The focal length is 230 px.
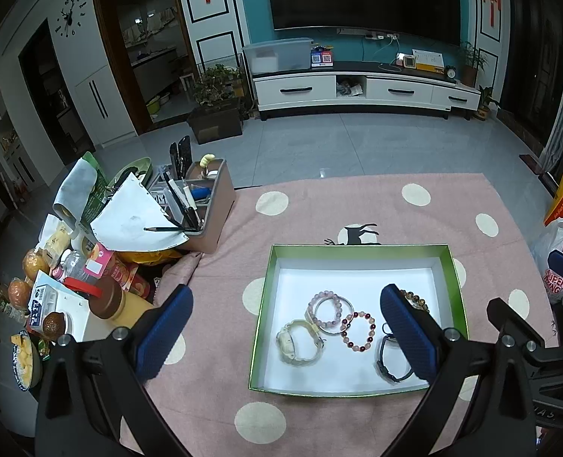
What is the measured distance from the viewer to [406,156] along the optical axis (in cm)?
124.8

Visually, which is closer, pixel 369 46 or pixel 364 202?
pixel 364 202

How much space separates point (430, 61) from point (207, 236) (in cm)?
227.7

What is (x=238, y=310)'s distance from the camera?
1.158 ft

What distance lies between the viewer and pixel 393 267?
34.7cm

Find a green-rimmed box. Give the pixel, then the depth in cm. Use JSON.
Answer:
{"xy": [263, 304], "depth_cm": 28.6}

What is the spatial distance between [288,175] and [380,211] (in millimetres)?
867

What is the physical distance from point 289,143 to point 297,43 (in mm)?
742

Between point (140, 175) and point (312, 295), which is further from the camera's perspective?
point (140, 175)

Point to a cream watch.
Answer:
[294,344]

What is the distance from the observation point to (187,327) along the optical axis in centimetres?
33.9

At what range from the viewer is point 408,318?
0.08m

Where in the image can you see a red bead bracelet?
(358,331)

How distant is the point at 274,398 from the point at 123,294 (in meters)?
0.25

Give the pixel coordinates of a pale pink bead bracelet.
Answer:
(325, 308)

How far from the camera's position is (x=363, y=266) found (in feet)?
1.15

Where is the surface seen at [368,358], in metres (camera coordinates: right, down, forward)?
(0.123, 0.186, 0.274)

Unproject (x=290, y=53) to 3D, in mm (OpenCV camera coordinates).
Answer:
(59, -1218, 1277)

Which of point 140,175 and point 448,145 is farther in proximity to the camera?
point 448,145

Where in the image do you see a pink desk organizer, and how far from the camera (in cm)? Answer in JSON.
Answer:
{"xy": [207, 203], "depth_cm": 40.9}

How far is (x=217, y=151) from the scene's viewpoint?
4.955 ft

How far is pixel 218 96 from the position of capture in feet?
5.16
